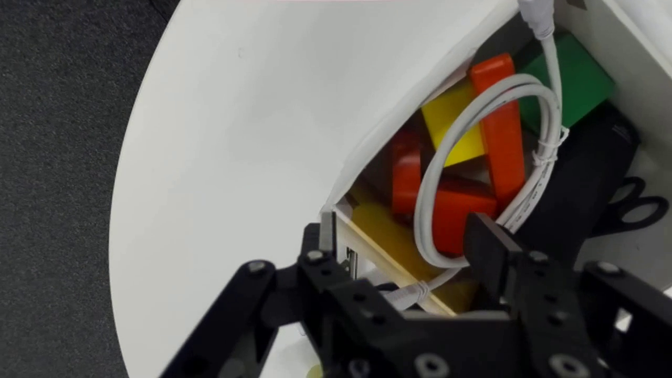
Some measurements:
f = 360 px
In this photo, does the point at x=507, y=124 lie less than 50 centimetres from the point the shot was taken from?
yes
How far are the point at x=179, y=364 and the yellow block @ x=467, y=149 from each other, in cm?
22.2
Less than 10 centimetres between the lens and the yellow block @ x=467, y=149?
no
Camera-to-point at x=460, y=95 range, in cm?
23.6
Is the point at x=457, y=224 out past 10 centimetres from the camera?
yes
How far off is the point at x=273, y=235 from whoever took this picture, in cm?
35.5
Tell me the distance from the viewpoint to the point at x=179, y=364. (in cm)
7.8
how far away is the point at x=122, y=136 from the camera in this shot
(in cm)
116.7
